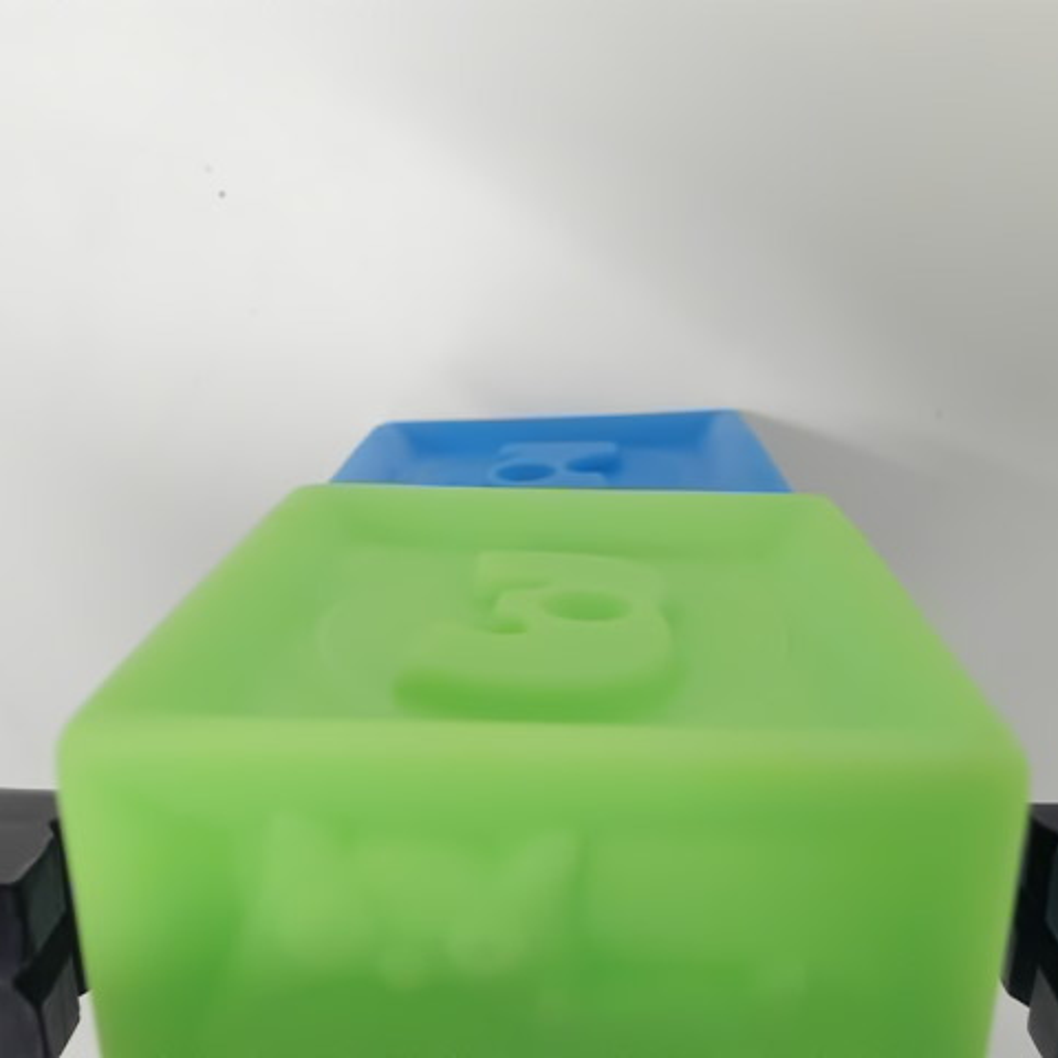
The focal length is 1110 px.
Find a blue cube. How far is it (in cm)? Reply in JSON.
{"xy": [673, 450], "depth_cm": 15.4}
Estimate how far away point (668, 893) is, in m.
0.072
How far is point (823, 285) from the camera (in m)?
0.158
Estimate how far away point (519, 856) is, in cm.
7.1
